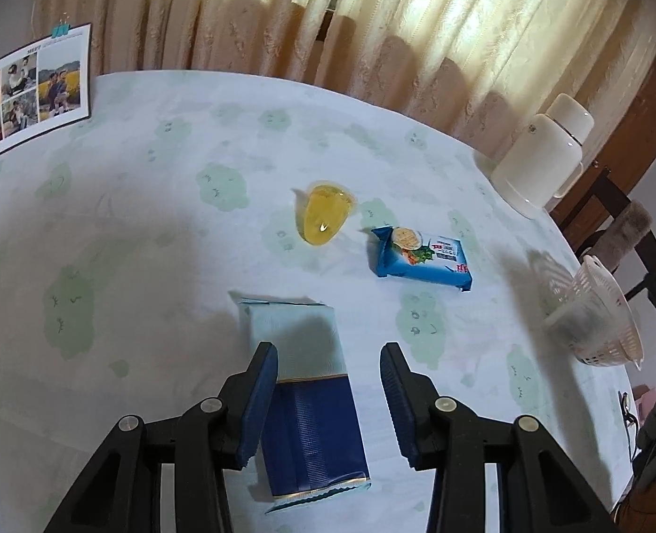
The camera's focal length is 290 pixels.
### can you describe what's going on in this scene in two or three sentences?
a pair of black gripper jaws reaches over a round table covered with a pale cloth that has green smiley shapes on it. a few small packaged items lie in the middle, with a jug and a basket off to the right. curtains hang behind the table and part of a photo calendar shows at the left.

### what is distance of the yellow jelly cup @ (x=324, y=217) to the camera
roughly 22.1 centimetres

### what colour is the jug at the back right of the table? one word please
white

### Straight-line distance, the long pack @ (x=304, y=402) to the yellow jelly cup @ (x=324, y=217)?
roughly 14.0 centimetres

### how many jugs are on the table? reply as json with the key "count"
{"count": 1}

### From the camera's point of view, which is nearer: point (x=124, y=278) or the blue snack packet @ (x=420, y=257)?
point (x=124, y=278)

